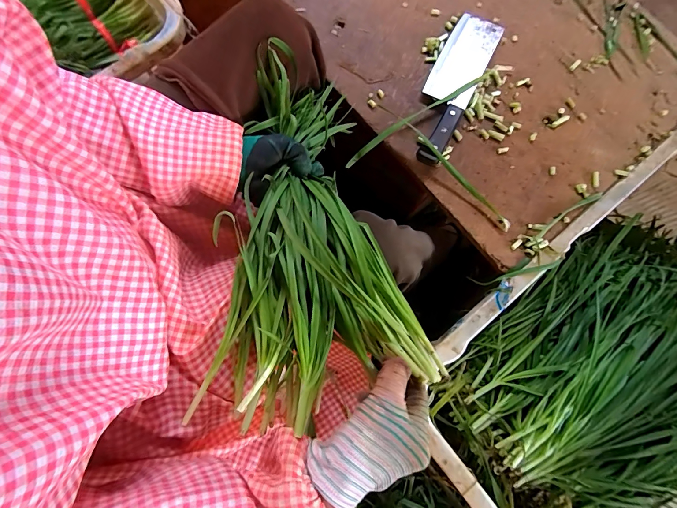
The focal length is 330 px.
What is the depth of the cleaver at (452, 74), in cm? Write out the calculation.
Endpoints: (485, 20), (416, 158)
Real span ~ 22.7 cm
Apparent span = sqrt((485 - 416)**2 + (158 - 20)**2) = 154 px
Distance = focal length * real span / apparent span = 330 * 22.7 / 154 = 48.6 cm
